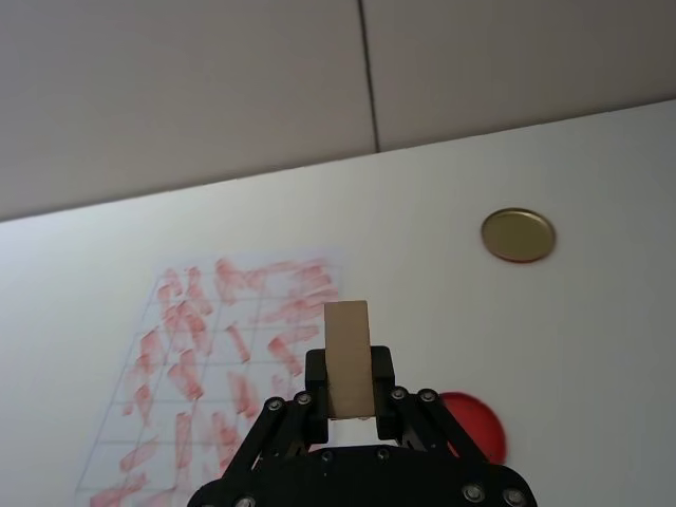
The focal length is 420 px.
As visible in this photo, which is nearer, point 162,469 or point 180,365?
point 162,469

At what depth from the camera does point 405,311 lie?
14.56 inches

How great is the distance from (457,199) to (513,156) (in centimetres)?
9.2

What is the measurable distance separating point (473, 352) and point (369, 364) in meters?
0.21

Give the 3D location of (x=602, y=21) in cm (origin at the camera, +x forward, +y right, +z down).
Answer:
(40.9, 26.5, -23.0)

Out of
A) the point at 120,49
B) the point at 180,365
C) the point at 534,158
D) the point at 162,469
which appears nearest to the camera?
the point at 162,469

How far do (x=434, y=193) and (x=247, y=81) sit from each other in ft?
0.75

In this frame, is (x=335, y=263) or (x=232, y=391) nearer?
(x=232, y=391)

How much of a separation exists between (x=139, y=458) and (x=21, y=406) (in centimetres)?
13.7

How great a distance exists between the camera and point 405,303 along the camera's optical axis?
1.228 ft

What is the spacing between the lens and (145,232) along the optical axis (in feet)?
1.58

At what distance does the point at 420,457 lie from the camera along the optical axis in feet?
0.38

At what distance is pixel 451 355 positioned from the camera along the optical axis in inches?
13.30

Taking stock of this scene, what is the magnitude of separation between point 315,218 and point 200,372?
195mm

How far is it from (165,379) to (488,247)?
1.041 feet

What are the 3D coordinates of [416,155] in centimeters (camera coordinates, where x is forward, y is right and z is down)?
(49.3, 9.6, -11.6)

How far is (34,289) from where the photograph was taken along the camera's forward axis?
45.4 centimetres

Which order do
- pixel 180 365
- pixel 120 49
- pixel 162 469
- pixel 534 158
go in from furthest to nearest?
pixel 534 158, pixel 120 49, pixel 180 365, pixel 162 469

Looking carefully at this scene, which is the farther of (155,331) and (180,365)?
(155,331)

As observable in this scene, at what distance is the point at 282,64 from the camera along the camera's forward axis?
16.46 inches

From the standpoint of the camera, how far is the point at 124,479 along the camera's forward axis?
315 millimetres

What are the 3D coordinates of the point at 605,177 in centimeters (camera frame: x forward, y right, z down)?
(43.1, 28.2, -7.9)

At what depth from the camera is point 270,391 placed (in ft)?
1.12
